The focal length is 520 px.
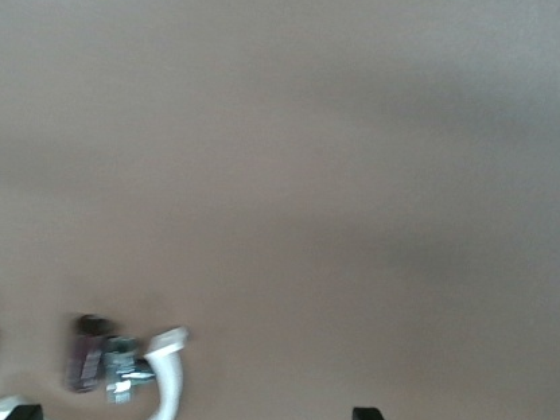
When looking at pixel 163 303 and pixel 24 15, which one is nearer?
pixel 24 15

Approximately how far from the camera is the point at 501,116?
0.383 metres

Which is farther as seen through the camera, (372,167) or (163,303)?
(163,303)

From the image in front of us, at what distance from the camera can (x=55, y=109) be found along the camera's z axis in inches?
14.19

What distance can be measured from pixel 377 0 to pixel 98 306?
30.9 centimetres

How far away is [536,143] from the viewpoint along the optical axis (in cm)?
39.1

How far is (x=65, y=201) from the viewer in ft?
1.260

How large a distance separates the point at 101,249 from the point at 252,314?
133 mm

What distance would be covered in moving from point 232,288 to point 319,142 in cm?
13.5

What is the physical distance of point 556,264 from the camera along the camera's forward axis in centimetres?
42.7

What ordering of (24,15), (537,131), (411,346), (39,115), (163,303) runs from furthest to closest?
(411,346)
(163,303)
(537,131)
(39,115)
(24,15)

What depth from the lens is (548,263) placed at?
0.426 meters

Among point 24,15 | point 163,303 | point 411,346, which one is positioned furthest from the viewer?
point 411,346

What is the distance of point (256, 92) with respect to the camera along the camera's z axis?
0.366 meters

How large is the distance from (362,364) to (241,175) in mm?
198

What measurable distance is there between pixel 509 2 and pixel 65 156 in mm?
319

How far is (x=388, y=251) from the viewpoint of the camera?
0.414 m

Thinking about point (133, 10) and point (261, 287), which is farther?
point (261, 287)

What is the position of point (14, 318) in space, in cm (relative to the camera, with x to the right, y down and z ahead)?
(-22.5, 9.1, 41.7)

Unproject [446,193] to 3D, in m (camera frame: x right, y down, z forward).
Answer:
(0.122, -0.012, 0.400)

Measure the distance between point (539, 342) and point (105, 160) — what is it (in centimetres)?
38.3

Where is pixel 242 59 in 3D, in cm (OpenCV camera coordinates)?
(-2.6, -10.1, 35.8)

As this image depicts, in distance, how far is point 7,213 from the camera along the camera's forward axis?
0.384 m
